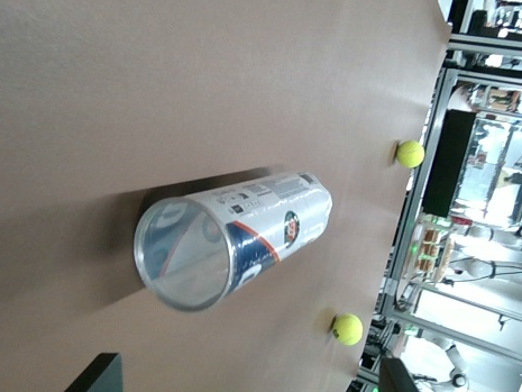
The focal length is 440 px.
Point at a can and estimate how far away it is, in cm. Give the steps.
Position in the image: (253, 222)
Edge pixels: (223, 186), (244, 283)
Apparent size = sqrt((244 - 223)**2 + (283 - 186)**2) = 99 px
Real size ~ 6.9 cm
Depth = focal length * real size / apparent size = 440 * 6.9 / 99 = 30.7 cm
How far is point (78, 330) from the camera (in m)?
0.264
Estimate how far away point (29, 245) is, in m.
0.217
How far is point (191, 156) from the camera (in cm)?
32.3
